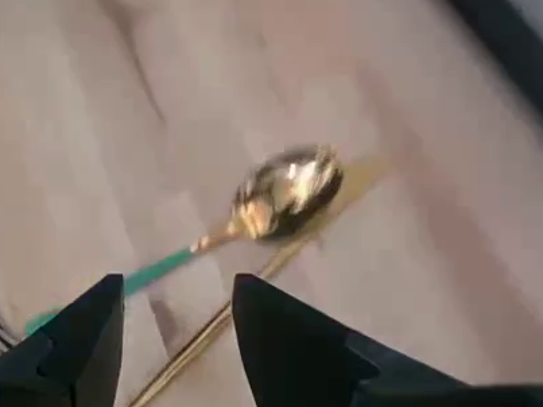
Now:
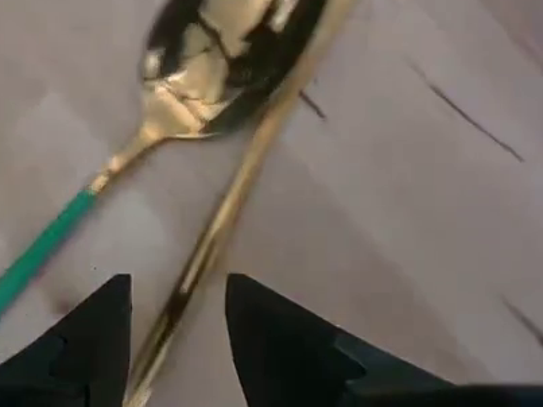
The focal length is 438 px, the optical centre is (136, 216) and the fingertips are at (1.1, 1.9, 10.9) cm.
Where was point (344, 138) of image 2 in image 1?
[329, 264]
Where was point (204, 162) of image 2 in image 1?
[253, 255]
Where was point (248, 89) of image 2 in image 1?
[286, 221]
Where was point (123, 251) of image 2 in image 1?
[197, 288]
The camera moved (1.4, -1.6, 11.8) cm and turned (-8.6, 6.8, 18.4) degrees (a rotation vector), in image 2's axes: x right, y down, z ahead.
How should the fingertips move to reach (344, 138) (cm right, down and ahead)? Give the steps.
Match in image 1: (329, 264)
Lens distortion: small
Corrected for the turn = (329, 264) rotated by (8.6, -6.8, -18.4) degrees = (266, 146)
Disparity in x = 266 - 344 = -78 px
Pixels from centre = 266 - 136 = 130 px
Depth = (focal length * move right - pixels from centre * move ahead) / disparity = (438 * 1.4 - 130 * 11.8) / (-78) = (613.2 - 1534) / (-78) = -920.8 / (-78) = 11.8 cm
Right of the camera = (x - centre x) * depth / focal length = (344 - 136) * 11.8 / 438 = 5.6 cm
Down from the camera = (y - centre y) * depth / focal length = (138 - 216) * 11.8 / 438 = -2.1 cm
Offset = (right, down, depth) - fingertips = (5.6, -2.1, 11.8) - (1.1, 1.9, 10.9) = (4.5, -4.0, 0.9) cm
Would closing now pinch that exact spot? no
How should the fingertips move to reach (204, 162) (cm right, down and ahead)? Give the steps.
Match in image 1: (253, 255)
Lens distortion: small
Corrected for the turn = (253, 255) rotated by (8.6, -6.8, -18.4) degrees = (196, 160)
Disparity in x = 196 - 204 = -8 px, too small to triangulate
Estimated depth ~ 13.2 cm
Right of the camera = (x - centre x) * depth / focal length = (204 - 136) * 13.2 / 438 = 2.0 cm
Down from the camera = (y - centre y) * depth / focal length = (162 - 216) * 13.2 / 438 = -1.6 cm
Offset = (right, down, depth) - fingertips = (2.0, -1.6, 13.2) - (1.1, 1.9, 10.9) = (0.9, -3.5, 2.3) cm
Would closing now pinch that exact spot? no
